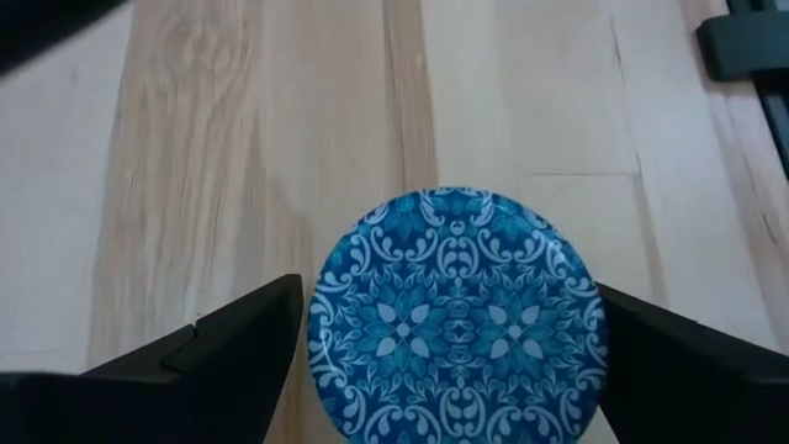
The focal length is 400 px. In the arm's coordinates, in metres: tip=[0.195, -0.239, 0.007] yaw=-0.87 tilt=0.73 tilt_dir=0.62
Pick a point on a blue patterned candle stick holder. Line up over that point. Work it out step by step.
Blue patterned candle stick holder: pixel (459, 313)
Going straight down, the gripper lands at: (433, 295)
Gap right in the image ≈ 0.002 m
Gap up in the image ≈ -0.008 m
Image right, in the arm's axes = (cos(yaw), sin(yaw)) = (cos(-0.87), sin(-0.87)) = (0.645, -0.764)
Image up, in the arm's axes = (-sin(yaw), cos(yaw)) = (0.764, 0.645)
Move = gap right · image right + gap up · image up = 0.002 · (0.645, -0.764) + (-0.008) · (0.764, 0.645) = (-0.005, -0.007) m
New position = tip + move = (0.195, -0.239) + (-0.005, -0.007) = (0.190, -0.246) m
Distance to move = √((-0.005)² + (-0.007)²) = 0.009 m
Lined up already (within 0.02 m)? 0.009 < 0.02, so yes
